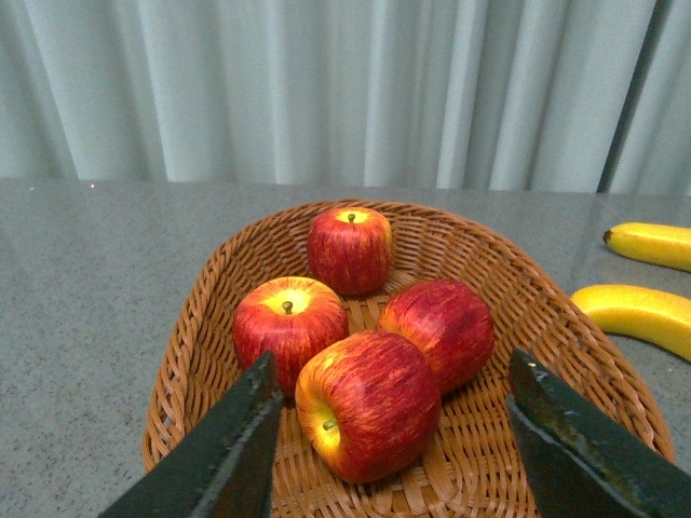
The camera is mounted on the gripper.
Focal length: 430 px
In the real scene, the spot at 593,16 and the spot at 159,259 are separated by 601 mm, point to point.
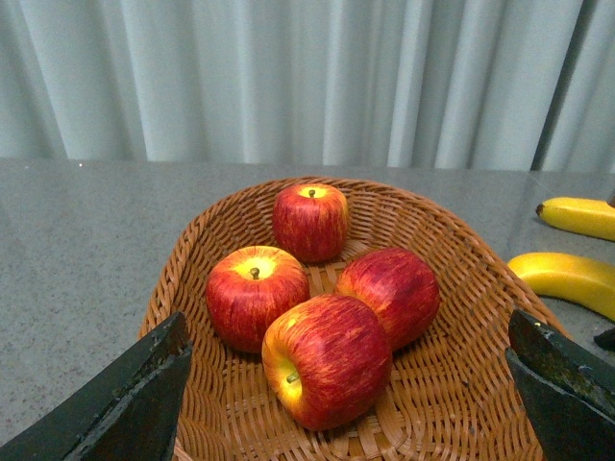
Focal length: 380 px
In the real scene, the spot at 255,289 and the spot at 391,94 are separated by 473 mm, point to point.
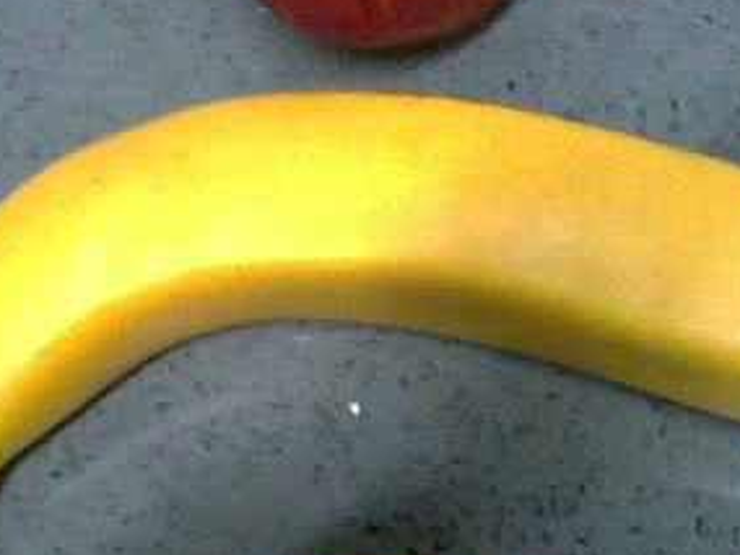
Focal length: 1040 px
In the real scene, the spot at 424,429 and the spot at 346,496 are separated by 19 mm, point to point.
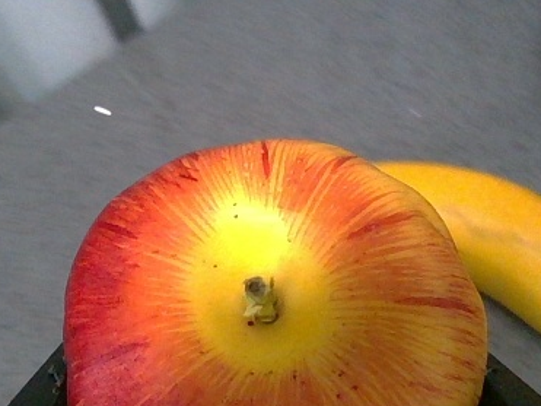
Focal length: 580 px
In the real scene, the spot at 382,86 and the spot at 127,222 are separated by 246 mm, point to point.
